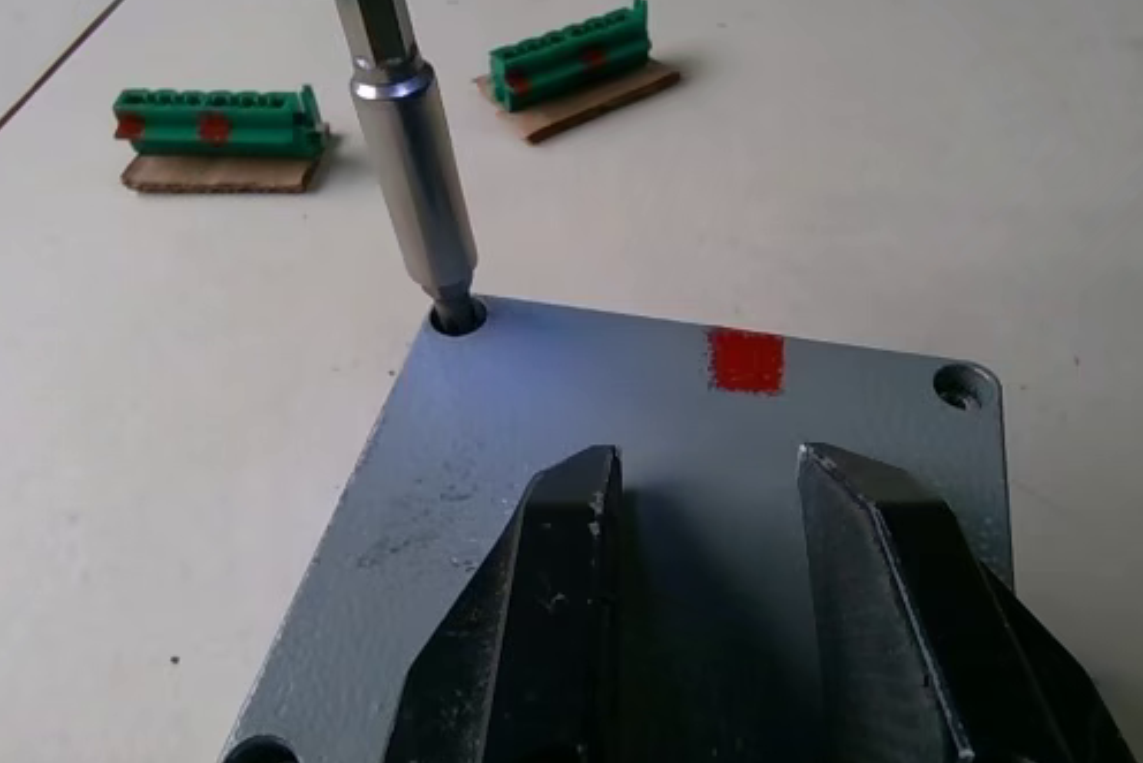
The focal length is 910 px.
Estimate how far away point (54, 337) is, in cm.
19.3
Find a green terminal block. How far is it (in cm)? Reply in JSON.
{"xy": [535, 70], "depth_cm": 23.3}
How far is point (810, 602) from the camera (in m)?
0.09
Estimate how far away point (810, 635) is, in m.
0.09
